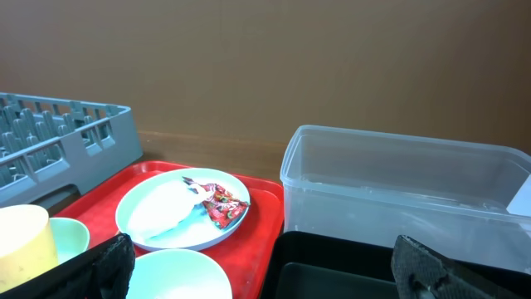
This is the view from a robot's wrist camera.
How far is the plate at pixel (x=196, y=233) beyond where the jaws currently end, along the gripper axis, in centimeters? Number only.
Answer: 20.0
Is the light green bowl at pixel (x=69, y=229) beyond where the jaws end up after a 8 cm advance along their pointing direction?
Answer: yep
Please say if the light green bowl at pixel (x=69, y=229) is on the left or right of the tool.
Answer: left
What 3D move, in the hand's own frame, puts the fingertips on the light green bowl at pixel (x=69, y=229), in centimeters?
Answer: left: 22.2; down: 13.9; forward: 16.6
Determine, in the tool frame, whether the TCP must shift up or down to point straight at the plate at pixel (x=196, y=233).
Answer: down
